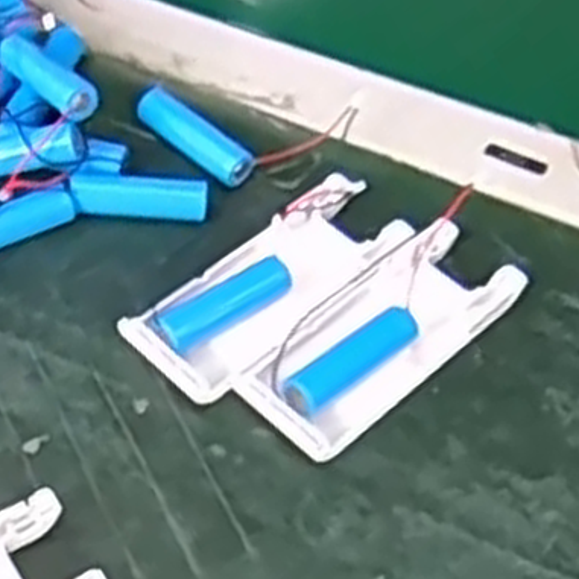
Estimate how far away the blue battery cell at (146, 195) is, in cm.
43.1
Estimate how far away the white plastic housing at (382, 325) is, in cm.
39.7
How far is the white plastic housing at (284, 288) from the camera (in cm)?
40.6
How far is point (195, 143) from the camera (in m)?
0.439
